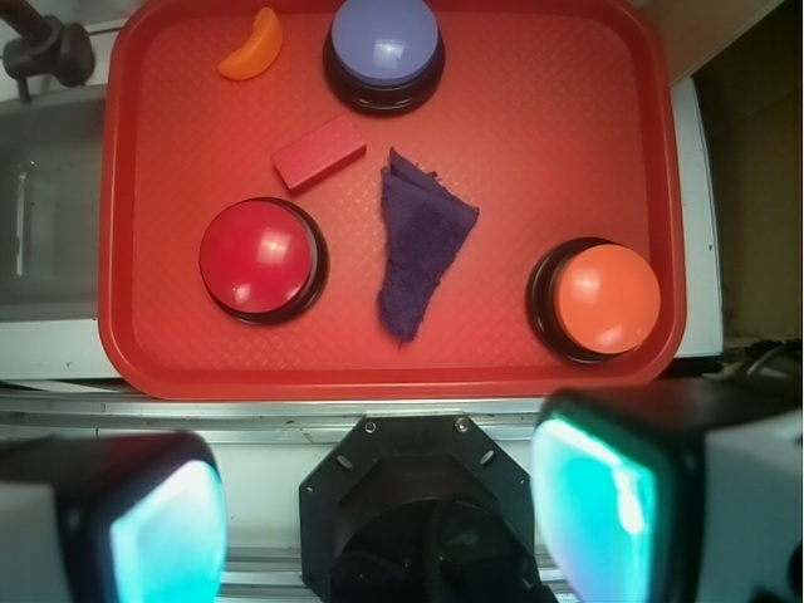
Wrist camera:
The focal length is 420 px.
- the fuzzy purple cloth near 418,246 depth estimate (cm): 27.6
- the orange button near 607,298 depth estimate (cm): 25.5
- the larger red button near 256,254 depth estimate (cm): 25.2
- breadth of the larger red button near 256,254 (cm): 7.3
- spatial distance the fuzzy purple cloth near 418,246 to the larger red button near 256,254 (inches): 4.1
